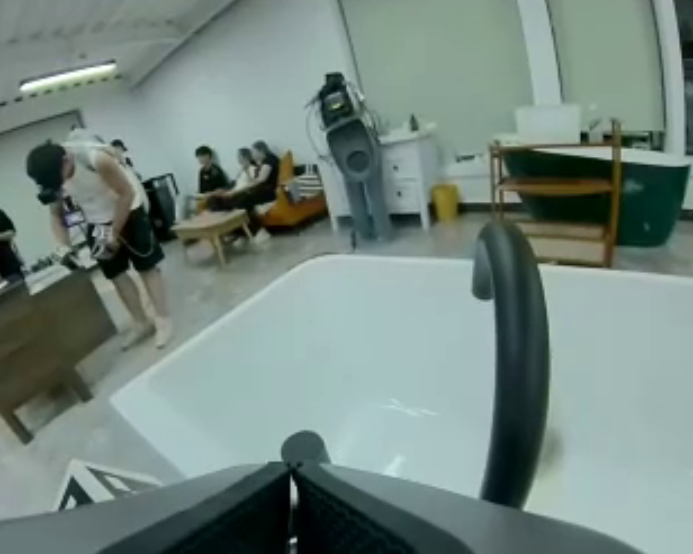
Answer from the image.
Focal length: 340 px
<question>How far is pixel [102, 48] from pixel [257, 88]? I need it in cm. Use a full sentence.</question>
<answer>Pixel [257, 88] lies at a distance from pixel [102, 48] of about 182.1 cm.</answer>
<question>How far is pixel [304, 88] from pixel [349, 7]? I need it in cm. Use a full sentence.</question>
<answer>Pixel [349, 7] lies at a distance from pixel [304, 88] of about 90.9 cm.</answer>
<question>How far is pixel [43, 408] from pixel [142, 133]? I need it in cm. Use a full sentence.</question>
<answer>Pixel [142, 133] lies at a distance from pixel [43, 408] of about 445.9 cm.</answer>
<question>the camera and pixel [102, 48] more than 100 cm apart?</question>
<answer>yes</answer>
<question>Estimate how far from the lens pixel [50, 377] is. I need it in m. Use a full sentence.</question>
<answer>The distance from the camera to pixel [50, 377] is 1.308 m.</answer>
